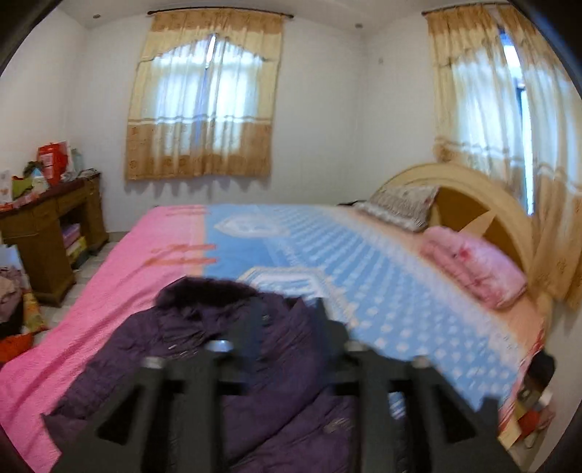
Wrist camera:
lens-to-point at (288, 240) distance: 86.1 cm.
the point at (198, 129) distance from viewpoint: 157.3 cm.
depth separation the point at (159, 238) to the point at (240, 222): 25.3 cm.
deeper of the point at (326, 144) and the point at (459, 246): The point at (326, 144).
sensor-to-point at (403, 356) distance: 37.4 cm.
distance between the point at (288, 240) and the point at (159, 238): 49.8 cm.
